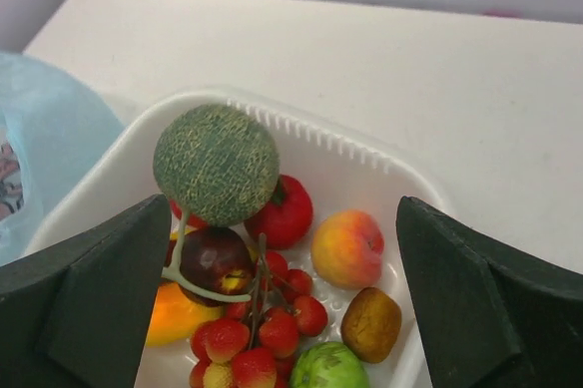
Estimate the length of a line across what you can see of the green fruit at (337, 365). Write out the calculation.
Physical size: about 5.9 cm
Opposite edges: (294, 365), (362, 365)
Apparent size = 362 - 294 = 68 px
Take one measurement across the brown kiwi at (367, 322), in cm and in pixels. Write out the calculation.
Physical size: about 5.2 cm
Opposite edges: (347, 311), (396, 339)
Apparent size = sqrt((396 - 347)^2 + (339 - 311)^2) = 56 px
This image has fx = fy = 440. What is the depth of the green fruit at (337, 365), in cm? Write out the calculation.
Depth = focal length * physical size / apparent size = 440 * 5.9 / 68 = 38.2 cm
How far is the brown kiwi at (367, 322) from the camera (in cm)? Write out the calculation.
Depth = focal length * physical size / apparent size = 440 * 5.2 / 56 = 40.9 cm
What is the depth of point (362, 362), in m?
0.41
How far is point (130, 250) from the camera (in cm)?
11.0
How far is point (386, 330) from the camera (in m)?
0.41
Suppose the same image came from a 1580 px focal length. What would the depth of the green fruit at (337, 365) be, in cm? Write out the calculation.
Depth = focal length * physical size / apparent size = 1580 * 5.9 / 68 = 137.1 cm
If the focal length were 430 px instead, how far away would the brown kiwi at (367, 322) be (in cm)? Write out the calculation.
Depth = focal length * physical size / apparent size = 430 * 5.2 / 56 = 39.9 cm
